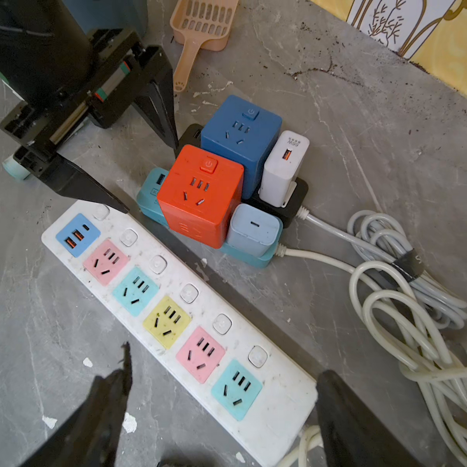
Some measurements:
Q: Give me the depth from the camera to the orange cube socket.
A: 0.218 m
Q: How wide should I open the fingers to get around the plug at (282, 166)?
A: 0.031 m
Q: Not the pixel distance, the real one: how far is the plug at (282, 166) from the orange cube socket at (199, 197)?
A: 0.084 m
